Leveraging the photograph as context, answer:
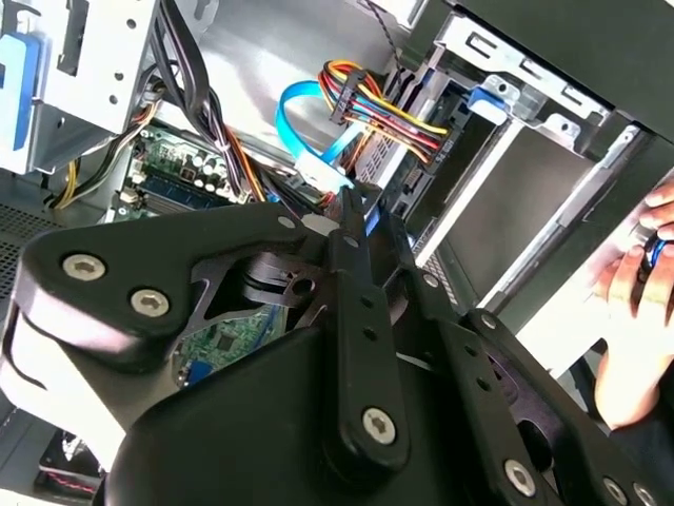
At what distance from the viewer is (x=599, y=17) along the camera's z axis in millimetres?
148

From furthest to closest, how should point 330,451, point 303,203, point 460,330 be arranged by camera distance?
point 303,203, point 460,330, point 330,451

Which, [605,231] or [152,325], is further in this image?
[605,231]

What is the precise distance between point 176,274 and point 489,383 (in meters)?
0.066

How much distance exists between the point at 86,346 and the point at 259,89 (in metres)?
0.290

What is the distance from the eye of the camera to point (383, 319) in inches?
3.56

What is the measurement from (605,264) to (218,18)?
16.40 inches

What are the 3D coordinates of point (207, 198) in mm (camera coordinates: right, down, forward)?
(-103, -42, 335)

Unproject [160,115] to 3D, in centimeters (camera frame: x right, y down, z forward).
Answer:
(-13.3, -10.3, 31.5)

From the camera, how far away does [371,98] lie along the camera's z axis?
0.593ft

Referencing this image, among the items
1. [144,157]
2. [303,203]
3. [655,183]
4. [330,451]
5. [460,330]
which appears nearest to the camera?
[330,451]

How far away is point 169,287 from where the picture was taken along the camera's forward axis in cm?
7.3

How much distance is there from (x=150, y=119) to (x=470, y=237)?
246 millimetres

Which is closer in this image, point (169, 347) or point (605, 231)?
point (169, 347)

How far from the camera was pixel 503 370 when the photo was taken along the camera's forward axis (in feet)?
0.347

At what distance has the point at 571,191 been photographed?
198 mm

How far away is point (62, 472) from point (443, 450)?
0.338 m

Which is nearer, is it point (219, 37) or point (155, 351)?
point (155, 351)

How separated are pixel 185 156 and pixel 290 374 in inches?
11.42

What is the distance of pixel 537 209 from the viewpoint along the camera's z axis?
0.238m

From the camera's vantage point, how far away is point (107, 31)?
0.153 metres

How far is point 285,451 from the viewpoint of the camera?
0.062m

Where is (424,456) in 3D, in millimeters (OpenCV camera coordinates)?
(15, 35, 71)
